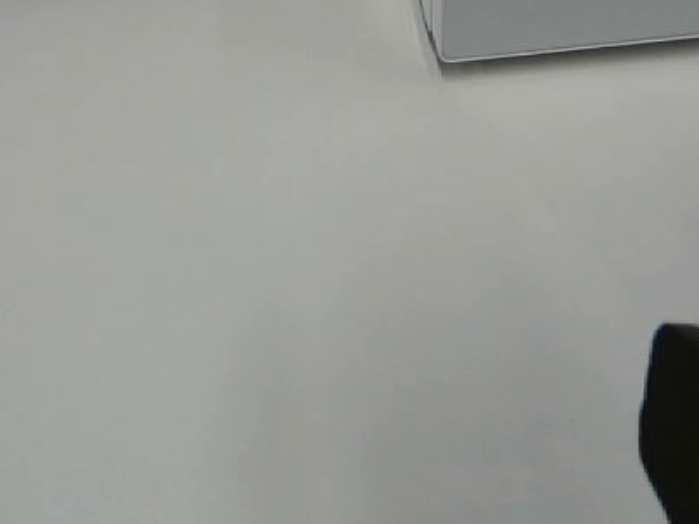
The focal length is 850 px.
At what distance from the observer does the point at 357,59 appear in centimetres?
53.2

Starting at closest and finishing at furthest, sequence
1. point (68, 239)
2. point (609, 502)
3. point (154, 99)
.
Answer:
point (609, 502) → point (68, 239) → point (154, 99)

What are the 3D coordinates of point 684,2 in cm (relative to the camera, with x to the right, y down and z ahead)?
(19.0, -14.8, 48.7)

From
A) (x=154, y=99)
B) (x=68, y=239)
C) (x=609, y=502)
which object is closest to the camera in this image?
(x=609, y=502)

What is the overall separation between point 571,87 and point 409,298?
0.18 metres

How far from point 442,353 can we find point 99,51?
0.31 meters

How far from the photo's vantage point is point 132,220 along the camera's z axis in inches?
18.30

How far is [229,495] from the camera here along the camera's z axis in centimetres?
37.5

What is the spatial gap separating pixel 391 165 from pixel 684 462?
371mm

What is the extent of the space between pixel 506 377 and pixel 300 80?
0.23 m

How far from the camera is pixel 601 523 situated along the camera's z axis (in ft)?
1.19

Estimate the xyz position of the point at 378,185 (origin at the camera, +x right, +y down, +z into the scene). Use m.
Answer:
(0.016, -0.042, 0.471)

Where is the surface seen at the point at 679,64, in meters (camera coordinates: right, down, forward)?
(0.196, -0.118, 0.513)

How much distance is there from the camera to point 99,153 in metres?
0.50

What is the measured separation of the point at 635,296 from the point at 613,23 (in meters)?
0.17

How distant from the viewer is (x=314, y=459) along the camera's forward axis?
1.255ft

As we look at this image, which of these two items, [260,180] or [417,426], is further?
[260,180]

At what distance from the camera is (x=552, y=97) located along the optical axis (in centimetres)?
50.2

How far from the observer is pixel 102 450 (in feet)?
1.28

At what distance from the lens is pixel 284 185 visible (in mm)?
474

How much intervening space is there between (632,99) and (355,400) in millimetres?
246

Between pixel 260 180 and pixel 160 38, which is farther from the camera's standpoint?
pixel 160 38

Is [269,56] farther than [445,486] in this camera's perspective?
Yes
